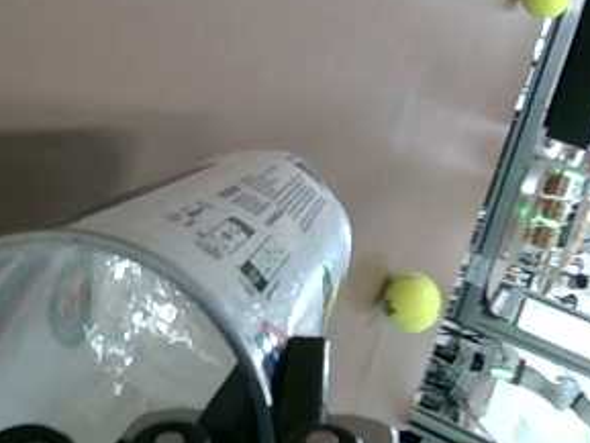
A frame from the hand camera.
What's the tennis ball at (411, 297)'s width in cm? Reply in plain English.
Around 6.6cm, I'd say.
